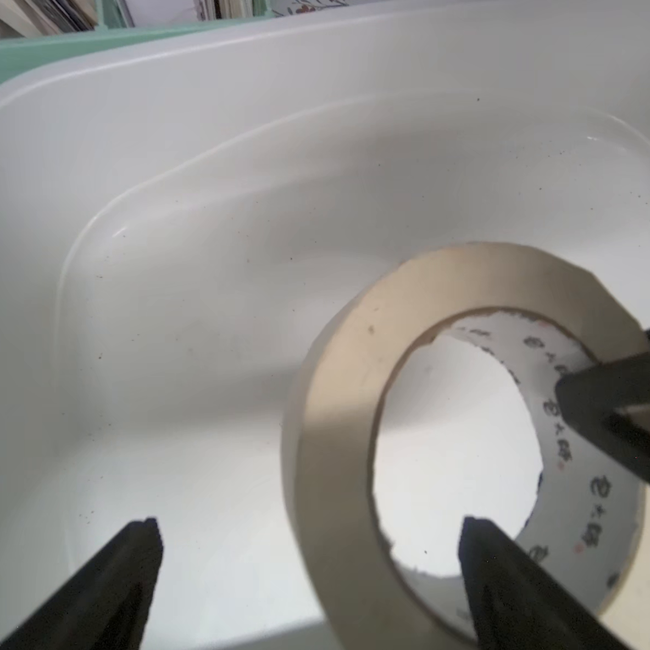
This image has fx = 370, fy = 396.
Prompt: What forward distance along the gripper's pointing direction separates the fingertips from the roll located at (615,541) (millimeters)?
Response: 13 millimeters.

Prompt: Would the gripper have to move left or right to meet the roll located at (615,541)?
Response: Right.

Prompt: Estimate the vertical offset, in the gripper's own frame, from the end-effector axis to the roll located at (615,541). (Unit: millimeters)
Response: Down: 21 millimeters.

